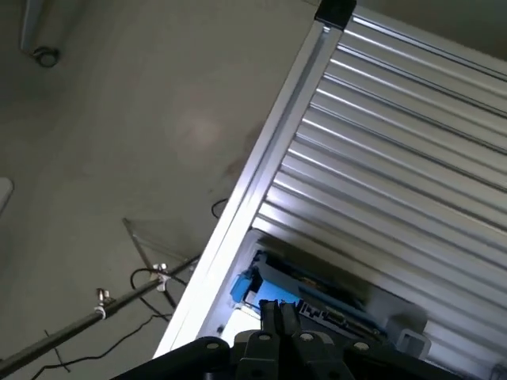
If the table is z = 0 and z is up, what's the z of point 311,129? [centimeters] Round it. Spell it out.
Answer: zero centimetres
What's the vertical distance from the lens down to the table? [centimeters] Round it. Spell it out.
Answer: thirty-six centimetres
